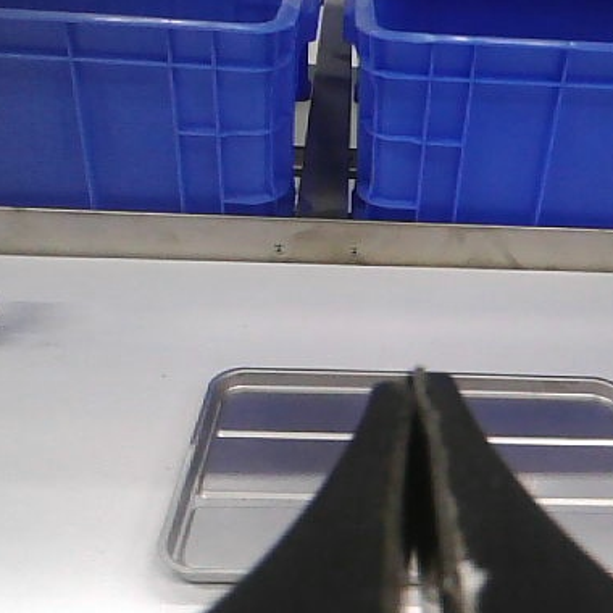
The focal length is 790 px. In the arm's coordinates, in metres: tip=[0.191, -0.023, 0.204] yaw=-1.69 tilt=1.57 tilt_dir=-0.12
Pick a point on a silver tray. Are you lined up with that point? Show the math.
Silver tray: pixel (273, 428)
Spot straight below the gripper: below the image
Error right in the image ≈ -0.062 m
Error up in the image ≈ 0.255 m
Image right, in the arm's axes = (cos(yaw), sin(yaw)) = (cos(-1.69), sin(-1.69)) = (-0.119, -0.993)
Image up, in the arm's axes = (-sin(yaw), cos(yaw)) = (0.993, -0.119)
Move = error right * image right + error up * image up = -0.062 * (-0.119, -0.993) + 0.255 * (0.993, -0.119) = (0.261, 0.031) m
New position = tip + move = (0.191, -0.023) + (0.261, 0.031) = (0.452, 0.008) m
Distance to move = sqrt(0.261^2 + 0.031^2) = 0.263 m
Lined up (within 0.02 m)? 0.263 >= 0.02, so no
